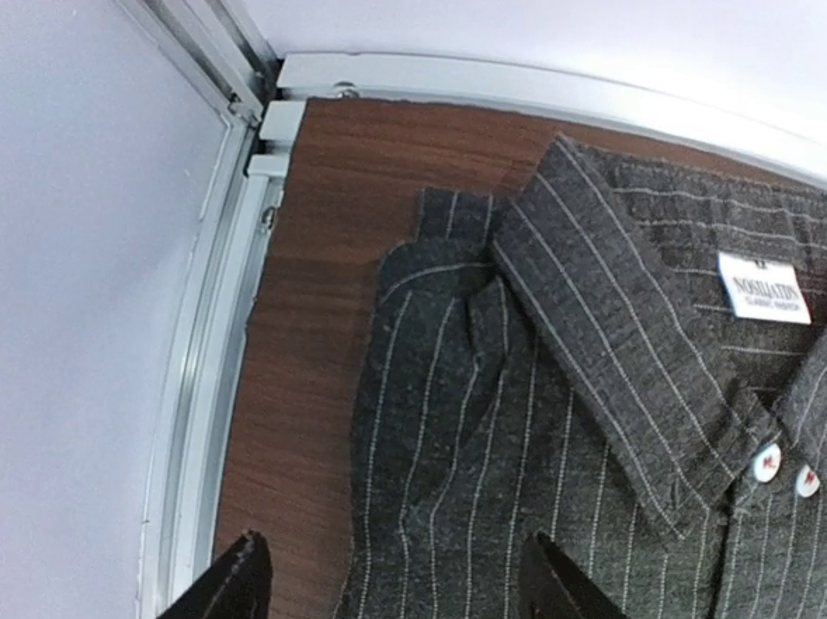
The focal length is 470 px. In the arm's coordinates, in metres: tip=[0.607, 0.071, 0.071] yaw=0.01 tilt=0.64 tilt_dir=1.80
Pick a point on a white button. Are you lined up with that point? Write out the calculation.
White button: pixel (765, 462)
Where the gripper would land, going straight down: (422, 507)
Offset right in the image ≈ 0.103 m
Offset up in the image ≈ 0.013 m
Image right, in the arm's axes = (cos(yaw), sin(yaw)) = (cos(0.01), sin(0.01)) = (1.000, 0.010)
Image up, in the arm's axes = (-sin(yaw), cos(yaw)) = (-0.010, 1.000)
Move = offset right × image right + offset up × image up = 0.103 × (1.000, 0.010) + 0.013 × (-0.010, 1.000) = (0.103, 0.014) m
New position = tip + move = (0.607, 0.071) + (0.103, 0.014) = (0.710, 0.085) m
Length of the move = √(0.103² + 0.014²) = 0.104 m
Lined up (within 0.02 m)? 0.104 ≥ 0.02, so no
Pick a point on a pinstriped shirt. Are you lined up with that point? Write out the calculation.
Pinstriped shirt: pixel (535, 320)
Where the gripper would land, going straight down: (422, 507)
Offset right in the image ≈ 0.034 m
Offset up in the image ≈ 0.056 m
Image right, in the arm's axes = (cos(yaw), sin(yaw)) = (cos(0.01), sin(0.01)) = (1.000, 0.010)
Image up, in the arm's axes = (-sin(yaw), cos(yaw)) = (-0.010, 1.000)
Move = offset right × image right + offset up × image up = 0.034 × (1.000, 0.010) + 0.056 × (-0.010, 1.000) = (0.033, 0.056) m
New position = tip + move = (0.607, 0.071) + (0.033, 0.056) = (0.640, 0.127) m
Length of the move = √(0.033² + 0.056²) = 0.065 m
Lined up (within 0.02 m)? 0.065 ≥ 0.02, so no
